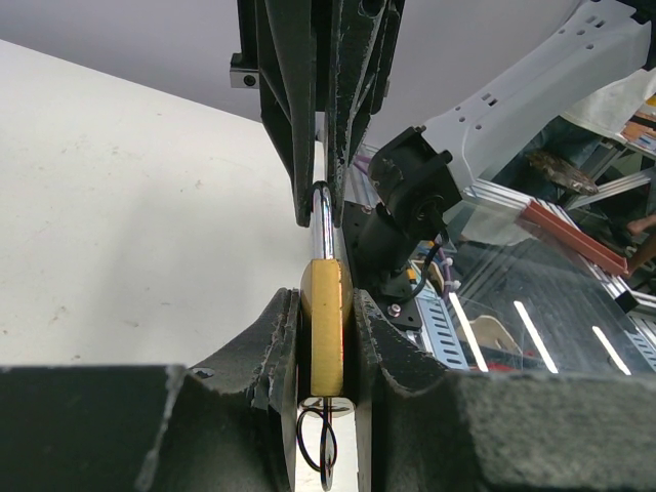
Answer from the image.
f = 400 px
the point at x=175, y=157 distance from lens: 468 millimeters
farther from viewpoint the point at x=275, y=300 vs the point at x=207, y=160: The point at x=207, y=160
distance from the point at x=566, y=332 to the point at x=641, y=275: 2734 millimeters
line length the point at x=175, y=157 to the point at x=207, y=160: 37 millimeters
the point at x=275, y=300 distance from the point at x=258, y=461: 66 millimeters
